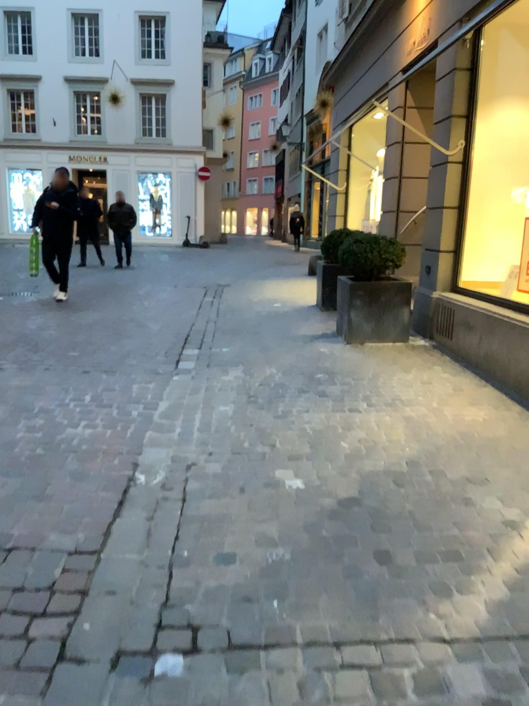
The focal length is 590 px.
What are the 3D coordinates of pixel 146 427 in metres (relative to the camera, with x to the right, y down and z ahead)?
(-0.68, 0.47, 3.40)

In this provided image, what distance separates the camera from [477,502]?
2559 mm

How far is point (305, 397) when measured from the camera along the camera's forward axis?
3959 mm

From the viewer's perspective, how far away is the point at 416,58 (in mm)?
4082

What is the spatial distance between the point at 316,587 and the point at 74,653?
781 mm

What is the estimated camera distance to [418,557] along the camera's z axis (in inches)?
84.6

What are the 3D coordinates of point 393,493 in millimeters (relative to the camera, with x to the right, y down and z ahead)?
(583, 662, 2629)

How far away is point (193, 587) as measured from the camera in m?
1.98

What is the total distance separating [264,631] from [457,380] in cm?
300

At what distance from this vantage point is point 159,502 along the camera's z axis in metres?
2.56

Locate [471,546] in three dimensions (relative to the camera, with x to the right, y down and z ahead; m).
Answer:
(0.78, 0.76, 2.22)

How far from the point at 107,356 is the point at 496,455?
3081mm

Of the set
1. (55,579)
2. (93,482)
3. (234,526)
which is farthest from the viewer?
(93,482)

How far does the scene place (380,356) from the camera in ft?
16.3

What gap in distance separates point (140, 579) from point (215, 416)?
5.35 ft

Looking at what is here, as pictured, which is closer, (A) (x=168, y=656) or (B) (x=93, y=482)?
(A) (x=168, y=656)

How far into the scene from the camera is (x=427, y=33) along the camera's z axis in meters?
3.87

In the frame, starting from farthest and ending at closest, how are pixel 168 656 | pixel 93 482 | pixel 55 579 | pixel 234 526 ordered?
1. pixel 93 482
2. pixel 234 526
3. pixel 55 579
4. pixel 168 656

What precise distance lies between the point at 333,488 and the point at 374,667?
1079mm

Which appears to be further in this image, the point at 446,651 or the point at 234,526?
the point at 234,526

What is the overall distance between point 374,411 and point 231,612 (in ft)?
6.74

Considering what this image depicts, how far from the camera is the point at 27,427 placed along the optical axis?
326cm
